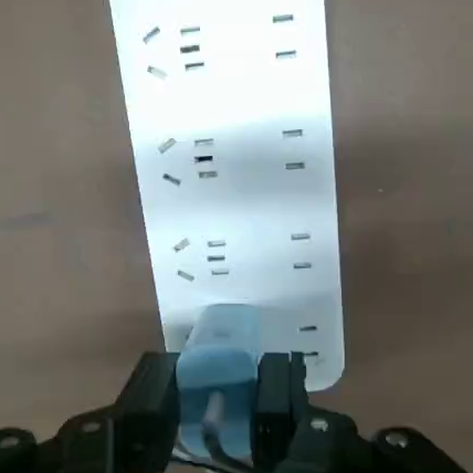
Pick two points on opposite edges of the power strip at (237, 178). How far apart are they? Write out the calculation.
True span ≈ 7.9 cm
Opposite edges: (139, 185), (334, 173)
Span in the image = √((334 − 139)² + (185 − 173)²) = 195 px
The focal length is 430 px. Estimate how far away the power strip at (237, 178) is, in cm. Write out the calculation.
Distance from the camera = focal length × true span ÷ span in the image = 430 × 7.9 ÷ 195 = 17.4 cm
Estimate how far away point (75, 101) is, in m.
0.19
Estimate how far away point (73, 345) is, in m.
0.22
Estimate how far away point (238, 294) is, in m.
0.18
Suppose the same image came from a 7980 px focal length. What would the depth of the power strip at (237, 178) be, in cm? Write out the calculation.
Distance from the camera = focal length × true span ÷ span in the image = 7980 × 7.9 ÷ 195 = 323.3 cm
